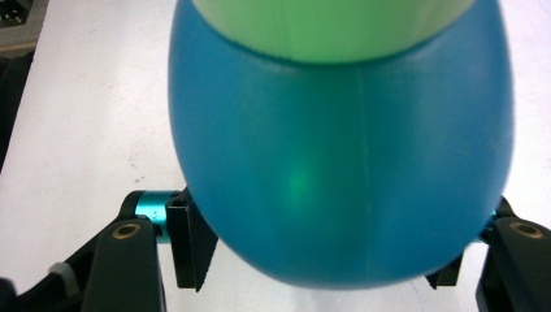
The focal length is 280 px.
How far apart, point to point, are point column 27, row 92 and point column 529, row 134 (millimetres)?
Around 428 mm.
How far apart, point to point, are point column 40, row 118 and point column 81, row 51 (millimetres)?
Around 80 mm.
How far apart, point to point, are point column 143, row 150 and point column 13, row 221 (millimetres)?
Around 111 mm.
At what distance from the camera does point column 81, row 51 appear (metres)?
That's 0.284 m.
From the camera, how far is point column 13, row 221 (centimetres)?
21.7 cm from the camera.
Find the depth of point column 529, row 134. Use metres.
Somewhere near 0.202 m.
